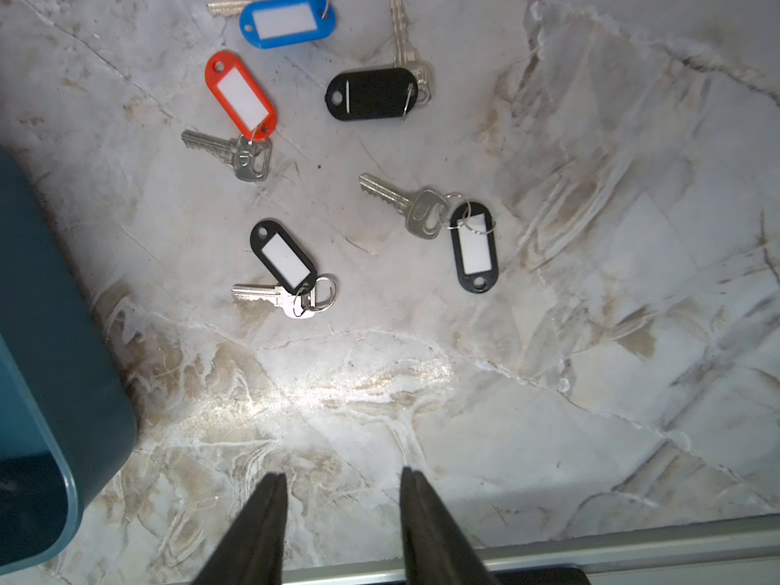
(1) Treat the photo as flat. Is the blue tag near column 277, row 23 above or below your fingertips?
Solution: above
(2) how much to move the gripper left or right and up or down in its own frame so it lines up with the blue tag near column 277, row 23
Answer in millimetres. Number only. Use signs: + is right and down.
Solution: (-36, -127)
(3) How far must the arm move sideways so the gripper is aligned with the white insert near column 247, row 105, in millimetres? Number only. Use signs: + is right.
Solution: -56
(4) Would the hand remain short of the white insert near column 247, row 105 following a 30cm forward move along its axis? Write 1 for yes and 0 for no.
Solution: 0
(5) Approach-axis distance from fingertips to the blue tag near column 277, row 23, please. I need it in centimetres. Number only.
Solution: 14.5
